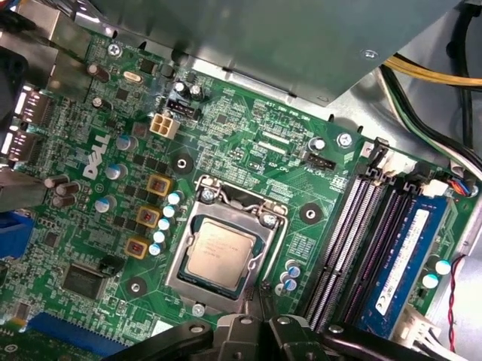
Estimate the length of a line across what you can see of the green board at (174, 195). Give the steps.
Physical size ≈ 15.7 cm
Endpoints: (119, 340), (219, 80)
Apparent size = sqrt((219 - 119)^2 + (340 - 80)^2) = 279 px
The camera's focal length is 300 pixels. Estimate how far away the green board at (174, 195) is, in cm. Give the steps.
Distance = focal length * physical size / apparent size = 300 * 15.7 / 279 = 16.9 cm
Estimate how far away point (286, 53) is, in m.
0.116
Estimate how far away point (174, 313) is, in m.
0.168
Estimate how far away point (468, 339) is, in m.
0.170
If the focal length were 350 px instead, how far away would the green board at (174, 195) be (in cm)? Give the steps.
Distance = focal length * physical size / apparent size = 350 * 15.7 / 279 = 19.7 cm
